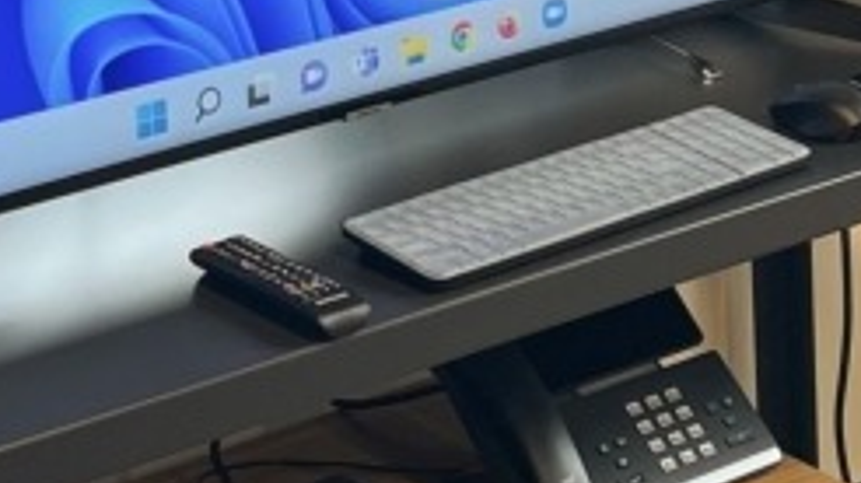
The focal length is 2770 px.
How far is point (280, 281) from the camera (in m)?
1.828
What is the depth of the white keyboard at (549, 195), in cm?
198.1
